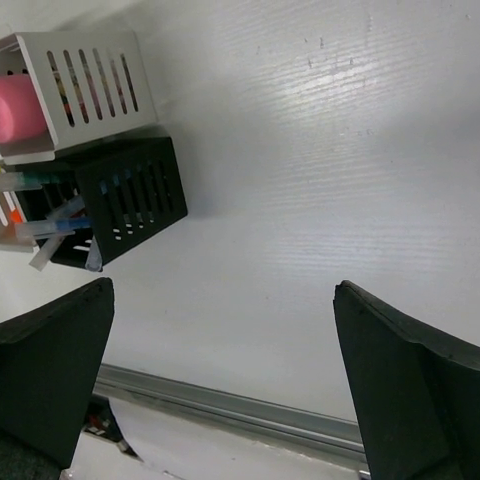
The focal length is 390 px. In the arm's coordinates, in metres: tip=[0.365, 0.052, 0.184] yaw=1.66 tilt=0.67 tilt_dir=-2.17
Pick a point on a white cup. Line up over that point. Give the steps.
White cup: pixel (99, 86)
Going straight down, the gripper lands at: (355, 174)
Gap right in the image ~ -0.180 m
Gap up in the image ~ 0.054 m
Image right, in the arm's axes = (cos(yaw), sin(yaw)) = (cos(1.66), sin(1.66)) = (-0.089, 0.996)
Image up, in the arm's axes = (-sin(yaw), cos(yaw)) = (-0.996, -0.089)
Move = gap right * image right + gap up * image up = -0.180 * (-0.089, 0.996) + 0.054 * (-0.996, -0.089) = (-0.038, -0.184) m
Target = tip + move = (0.365, 0.052) + (-0.038, -0.184) = (0.327, -0.132) m
Distance to move = sqrt((-0.038)**2 + (-0.184)**2) = 0.188 m
Lined up before moving (within 0.02 m)? 0.188 >= 0.02, so no
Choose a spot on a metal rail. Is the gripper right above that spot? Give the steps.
Metal rail: pixel (238, 415)
Going straight down, the gripper lands at: (355, 174)
Gap right in the image ~ -0.103 m
Gap up in the image ~ -0.325 m
Image right, in the arm's axes = (cos(yaw), sin(yaw)) = (cos(1.66), sin(1.66)) = (-0.089, 0.996)
Image up, in the arm's axes = (-sin(yaw), cos(yaw)) = (-0.996, -0.089)
Move = gap right * image right + gap up * image up = -0.103 * (-0.089, 0.996) + (-0.325) * (-0.996, -0.089) = (0.333, -0.074) m
Target = tip + move = (0.365, 0.052) + (0.333, -0.074) = (0.698, -0.022) m
Distance to move = sqrt(0.333**2 + (-0.074)**2) = 0.341 m
Lined up (within 0.02 m)? 0.341 >= 0.02, so no
